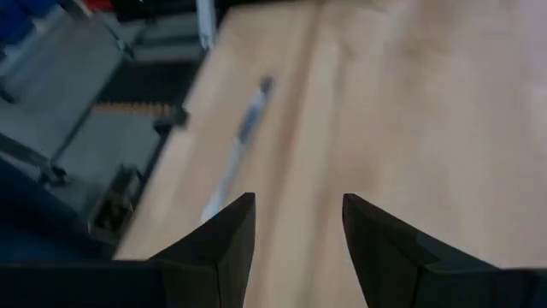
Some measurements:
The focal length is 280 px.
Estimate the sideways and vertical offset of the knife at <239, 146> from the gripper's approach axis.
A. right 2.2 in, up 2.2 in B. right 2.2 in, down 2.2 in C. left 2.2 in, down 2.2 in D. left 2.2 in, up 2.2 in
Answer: C.
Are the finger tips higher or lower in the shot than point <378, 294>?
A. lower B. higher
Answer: B.
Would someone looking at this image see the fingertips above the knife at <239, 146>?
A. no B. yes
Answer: A.
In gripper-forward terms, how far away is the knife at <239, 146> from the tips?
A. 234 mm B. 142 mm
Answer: A.
